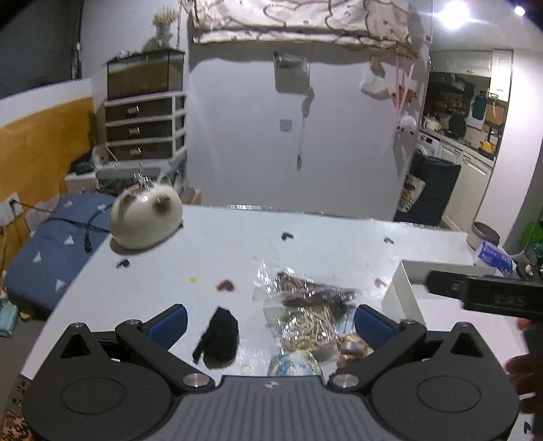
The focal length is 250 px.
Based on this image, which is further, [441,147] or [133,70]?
[441,147]

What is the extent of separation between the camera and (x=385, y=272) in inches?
19.32

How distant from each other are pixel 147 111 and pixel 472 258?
49.09 inches

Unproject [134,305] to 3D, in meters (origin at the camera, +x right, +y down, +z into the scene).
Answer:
(-0.227, 0.096, 0.372)

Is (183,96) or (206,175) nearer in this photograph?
(183,96)

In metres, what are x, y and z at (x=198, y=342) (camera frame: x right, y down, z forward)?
(-0.104, 0.135, 0.335)

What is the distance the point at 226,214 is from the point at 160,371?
58.2 cm

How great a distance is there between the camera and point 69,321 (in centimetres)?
31.7

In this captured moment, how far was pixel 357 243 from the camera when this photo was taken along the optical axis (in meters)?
0.568

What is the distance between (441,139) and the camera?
210.8 centimetres

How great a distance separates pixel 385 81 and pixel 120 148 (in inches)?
48.32

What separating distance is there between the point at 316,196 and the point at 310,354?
1.081 m

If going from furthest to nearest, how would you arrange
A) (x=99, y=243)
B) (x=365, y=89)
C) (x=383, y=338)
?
(x=365, y=89), (x=99, y=243), (x=383, y=338)

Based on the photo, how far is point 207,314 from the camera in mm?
378

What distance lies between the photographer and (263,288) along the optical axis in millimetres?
435

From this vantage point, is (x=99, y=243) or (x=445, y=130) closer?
(x=99, y=243)

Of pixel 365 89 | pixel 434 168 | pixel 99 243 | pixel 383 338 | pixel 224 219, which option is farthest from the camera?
pixel 434 168

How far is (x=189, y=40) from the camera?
31.71 inches

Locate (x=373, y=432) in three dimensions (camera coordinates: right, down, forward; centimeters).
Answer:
(2.2, 4.0, 4.0)

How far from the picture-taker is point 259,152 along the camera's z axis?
3.811ft

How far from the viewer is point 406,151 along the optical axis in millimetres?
1107

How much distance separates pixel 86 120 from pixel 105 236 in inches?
31.29

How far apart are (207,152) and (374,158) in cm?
83.0
